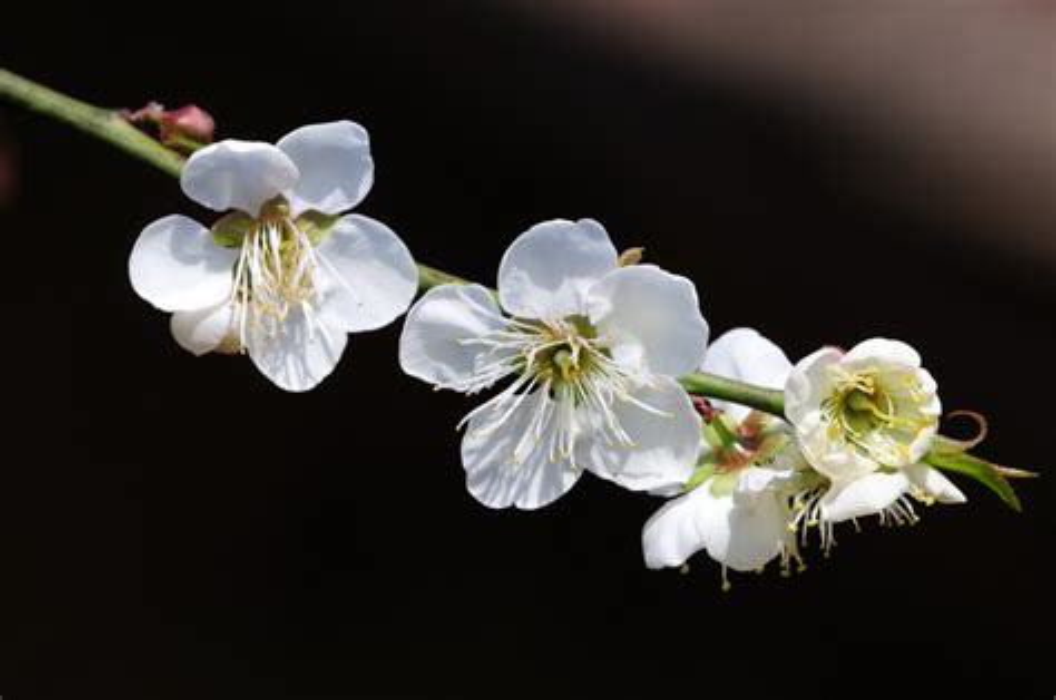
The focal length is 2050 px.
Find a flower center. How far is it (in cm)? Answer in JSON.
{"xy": [553, 386], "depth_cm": 17.0}
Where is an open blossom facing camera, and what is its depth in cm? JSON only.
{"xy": [564, 366], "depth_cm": 16.8}
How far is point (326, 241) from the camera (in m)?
0.164
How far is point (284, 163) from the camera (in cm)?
16.0
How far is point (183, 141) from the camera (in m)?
0.161
